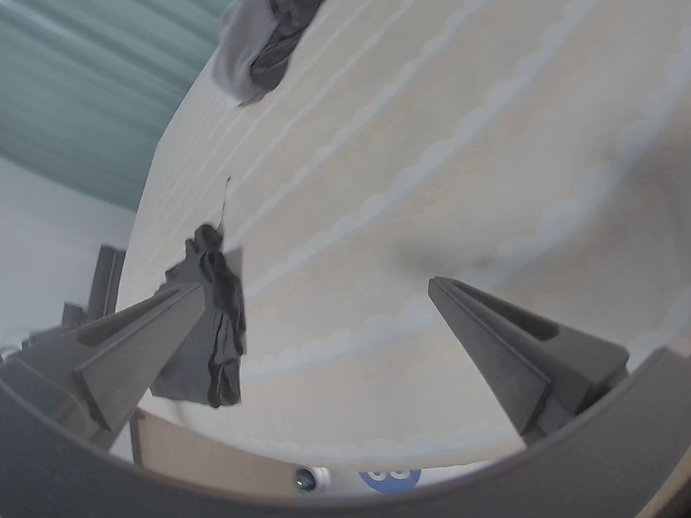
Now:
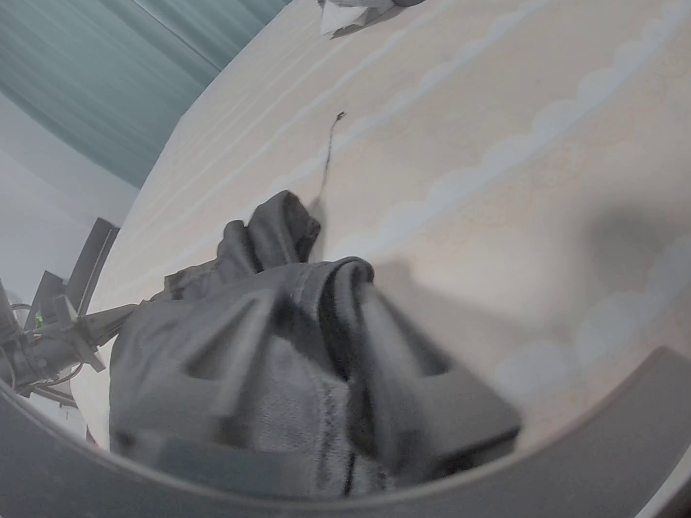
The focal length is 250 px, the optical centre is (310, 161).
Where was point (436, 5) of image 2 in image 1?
[275, 98]
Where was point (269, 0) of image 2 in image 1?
[214, 25]
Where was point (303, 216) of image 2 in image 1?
[214, 234]
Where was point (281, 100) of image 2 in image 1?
[213, 156]
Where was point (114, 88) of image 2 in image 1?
[93, 128]
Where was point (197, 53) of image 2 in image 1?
[161, 83]
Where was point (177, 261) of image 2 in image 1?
[172, 261]
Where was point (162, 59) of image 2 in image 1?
[131, 94]
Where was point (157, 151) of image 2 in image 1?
[144, 175]
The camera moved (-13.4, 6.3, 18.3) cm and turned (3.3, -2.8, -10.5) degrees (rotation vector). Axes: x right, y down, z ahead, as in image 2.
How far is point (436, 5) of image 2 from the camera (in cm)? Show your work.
Same point in image 1: (275, 98)
Lens distortion: too large to triangulate
Depth by eye ≈ 19.1 cm
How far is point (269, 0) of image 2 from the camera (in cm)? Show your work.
Same point in image 1: (214, 25)
Lens distortion: too large to triangulate
Depth by eye ≈ 125.5 cm
